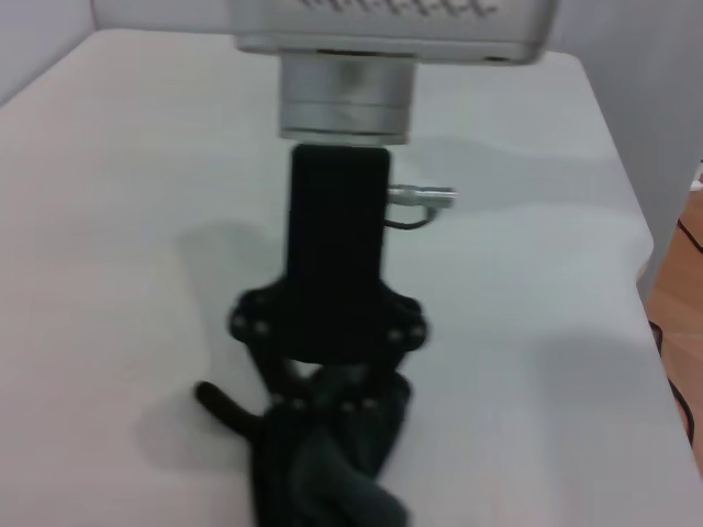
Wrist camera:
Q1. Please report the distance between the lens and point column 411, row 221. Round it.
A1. About 53 cm.

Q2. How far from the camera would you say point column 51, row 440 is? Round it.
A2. Approximately 36 cm.

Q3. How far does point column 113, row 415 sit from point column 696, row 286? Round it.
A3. Approximately 167 cm.

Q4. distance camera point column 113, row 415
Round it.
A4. About 37 cm from the camera.

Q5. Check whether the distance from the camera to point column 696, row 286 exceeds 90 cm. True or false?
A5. True.

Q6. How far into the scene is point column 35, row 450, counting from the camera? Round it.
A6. 35 cm.

